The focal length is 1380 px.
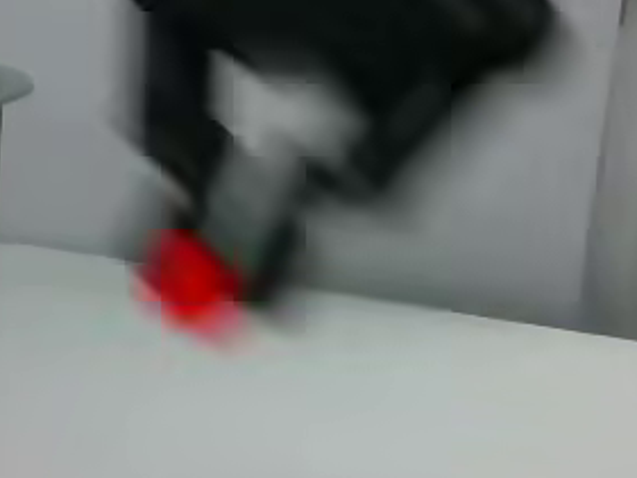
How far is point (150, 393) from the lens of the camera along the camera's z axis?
66.1cm

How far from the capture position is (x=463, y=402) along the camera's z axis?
692 mm

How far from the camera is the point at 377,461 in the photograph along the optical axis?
61.4 centimetres

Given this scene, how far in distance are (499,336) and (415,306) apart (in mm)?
86

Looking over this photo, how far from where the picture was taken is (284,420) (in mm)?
644

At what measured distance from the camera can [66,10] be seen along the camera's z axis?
2.801 ft

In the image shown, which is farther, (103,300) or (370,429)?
(103,300)

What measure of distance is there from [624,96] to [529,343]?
0.162 m

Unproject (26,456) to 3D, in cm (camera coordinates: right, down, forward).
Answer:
(-12.3, 9.3, 57.9)

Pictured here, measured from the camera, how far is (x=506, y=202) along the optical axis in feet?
2.788

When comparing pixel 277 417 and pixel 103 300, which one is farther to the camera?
pixel 103 300

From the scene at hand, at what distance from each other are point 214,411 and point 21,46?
0.328m

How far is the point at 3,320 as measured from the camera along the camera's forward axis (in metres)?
0.739

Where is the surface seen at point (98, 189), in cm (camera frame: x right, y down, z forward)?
(-14.1, -3.2, 88.2)

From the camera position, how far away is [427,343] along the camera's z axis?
771 mm

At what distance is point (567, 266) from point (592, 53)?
129 mm

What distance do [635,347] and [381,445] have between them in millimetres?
227

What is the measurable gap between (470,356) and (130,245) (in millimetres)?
248

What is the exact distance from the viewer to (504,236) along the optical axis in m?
0.855

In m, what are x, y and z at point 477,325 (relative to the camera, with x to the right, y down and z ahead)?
(0.090, 0.049, 0.812)
